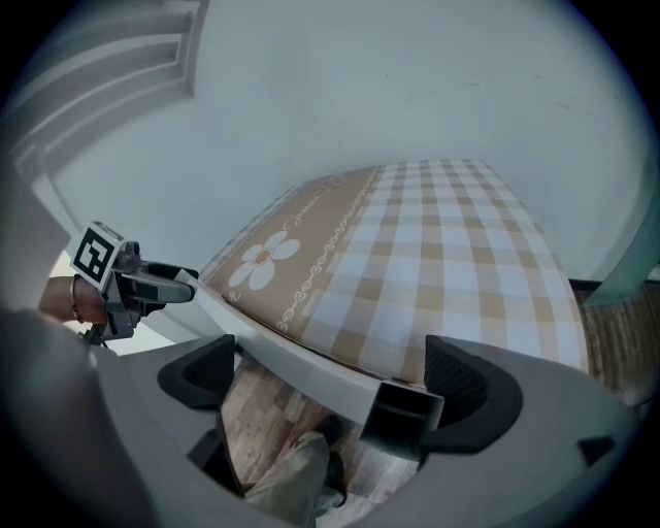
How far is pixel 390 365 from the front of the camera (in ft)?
0.412

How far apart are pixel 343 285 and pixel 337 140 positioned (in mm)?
636

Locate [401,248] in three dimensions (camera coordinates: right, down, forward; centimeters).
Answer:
(10.6, -2.1, 21.6)

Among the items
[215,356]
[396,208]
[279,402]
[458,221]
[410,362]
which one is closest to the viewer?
[215,356]

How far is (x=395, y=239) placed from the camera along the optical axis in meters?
0.232

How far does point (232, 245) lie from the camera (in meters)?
0.461

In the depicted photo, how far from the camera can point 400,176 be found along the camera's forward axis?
1.283 feet

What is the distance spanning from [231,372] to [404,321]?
0.524ft

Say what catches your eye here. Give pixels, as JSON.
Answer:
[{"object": "rail", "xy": [298, 355]}]

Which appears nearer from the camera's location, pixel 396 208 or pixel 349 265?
pixel 349 265

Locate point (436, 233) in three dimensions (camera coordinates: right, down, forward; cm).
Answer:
(16.4, -4.4, 21.0)

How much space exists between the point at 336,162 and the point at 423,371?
749mm

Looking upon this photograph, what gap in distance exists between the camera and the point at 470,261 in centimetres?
15.9

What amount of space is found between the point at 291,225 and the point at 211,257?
2.432 feet

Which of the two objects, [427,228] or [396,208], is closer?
[427,228]

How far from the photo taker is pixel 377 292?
0.182m

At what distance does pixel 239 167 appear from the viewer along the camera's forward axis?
2.736 feet

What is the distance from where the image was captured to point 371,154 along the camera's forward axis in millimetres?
545
